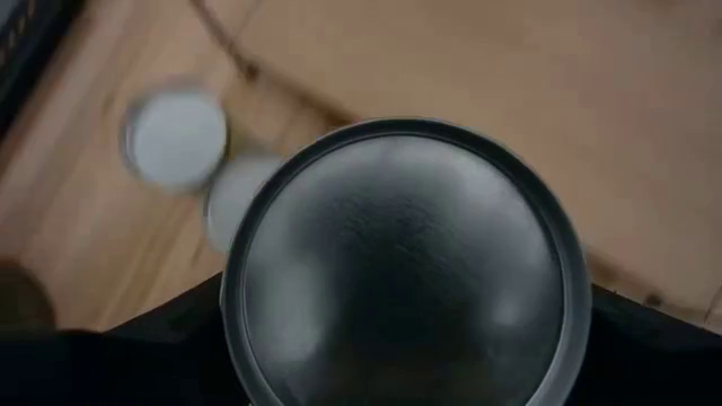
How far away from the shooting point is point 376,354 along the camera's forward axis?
6.8cm

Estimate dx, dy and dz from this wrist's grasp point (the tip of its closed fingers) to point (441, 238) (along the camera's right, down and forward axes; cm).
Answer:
(0.5, -1.3, -3.8)

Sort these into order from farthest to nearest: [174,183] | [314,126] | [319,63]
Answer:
[314,126]
[319,63]
[174,183]

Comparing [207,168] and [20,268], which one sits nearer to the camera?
[207,168]

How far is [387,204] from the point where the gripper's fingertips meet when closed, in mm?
42

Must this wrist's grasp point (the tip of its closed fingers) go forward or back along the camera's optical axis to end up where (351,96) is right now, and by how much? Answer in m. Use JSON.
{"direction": "forward", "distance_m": 0.154}

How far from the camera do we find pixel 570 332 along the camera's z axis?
0.218 feet

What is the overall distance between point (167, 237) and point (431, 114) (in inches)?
8.94

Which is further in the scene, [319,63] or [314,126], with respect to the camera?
[314,126]

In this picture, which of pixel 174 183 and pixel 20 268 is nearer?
pixel 174 183

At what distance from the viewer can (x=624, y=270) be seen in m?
0.252

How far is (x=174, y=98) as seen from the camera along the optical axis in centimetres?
22.7

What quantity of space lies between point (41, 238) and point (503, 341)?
358 millimetres

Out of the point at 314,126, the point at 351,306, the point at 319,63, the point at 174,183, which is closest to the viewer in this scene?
the point at 351,306

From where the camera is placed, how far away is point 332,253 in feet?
0.236

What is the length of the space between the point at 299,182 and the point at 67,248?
0.311 meters

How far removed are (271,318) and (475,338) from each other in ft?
0.126

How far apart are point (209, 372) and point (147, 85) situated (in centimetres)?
31.3

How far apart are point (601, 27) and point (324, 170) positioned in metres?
0.309

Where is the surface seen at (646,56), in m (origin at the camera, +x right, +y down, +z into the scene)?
(0.219, -0.116, 0.279)

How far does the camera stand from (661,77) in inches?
10.92

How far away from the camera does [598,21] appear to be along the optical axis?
0.279 metres

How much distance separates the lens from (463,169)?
7.3cm

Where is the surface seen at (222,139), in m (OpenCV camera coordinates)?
(-0.088, -0.042, 0.228)

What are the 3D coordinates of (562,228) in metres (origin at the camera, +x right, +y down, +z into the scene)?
(0.039, 0.004, 0.071)

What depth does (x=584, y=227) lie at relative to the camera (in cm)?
25.4

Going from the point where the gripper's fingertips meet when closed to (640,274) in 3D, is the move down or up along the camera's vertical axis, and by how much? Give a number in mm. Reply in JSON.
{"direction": "down", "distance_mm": 28}
